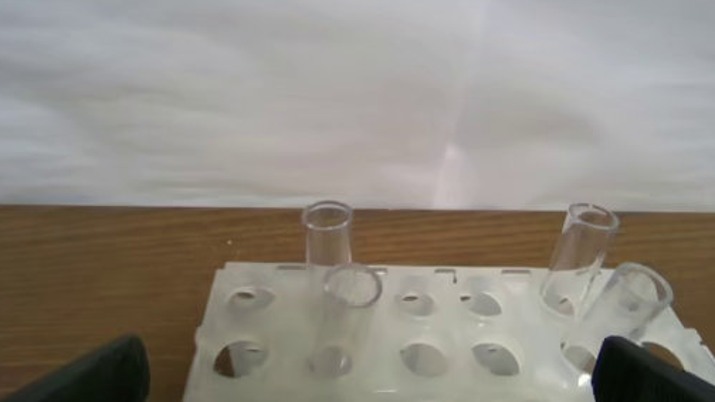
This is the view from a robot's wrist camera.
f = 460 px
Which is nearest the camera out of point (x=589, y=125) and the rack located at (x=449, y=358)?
The rack located at (x=449, y=358) is closer.

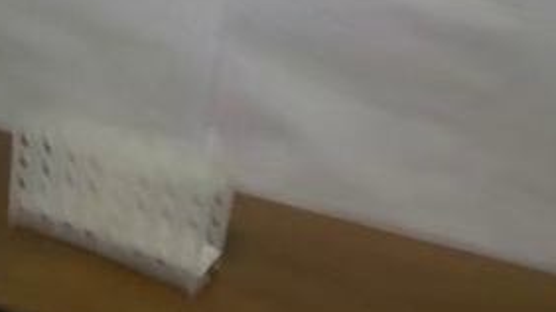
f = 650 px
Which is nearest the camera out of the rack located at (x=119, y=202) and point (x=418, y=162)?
The rack located at (x=119, y=202) is closer.

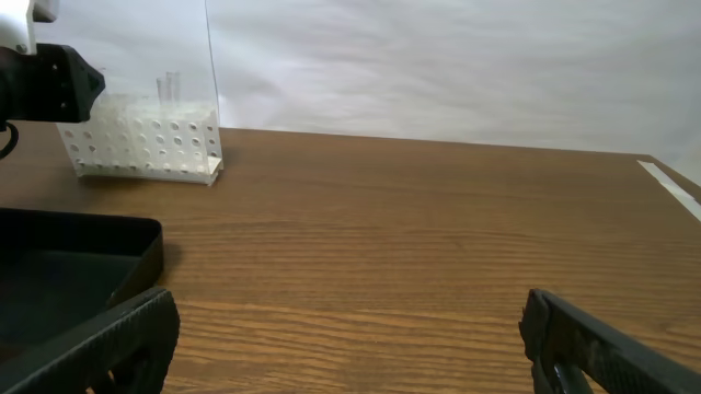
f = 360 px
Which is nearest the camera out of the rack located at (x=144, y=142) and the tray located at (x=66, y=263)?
The tray is closer.

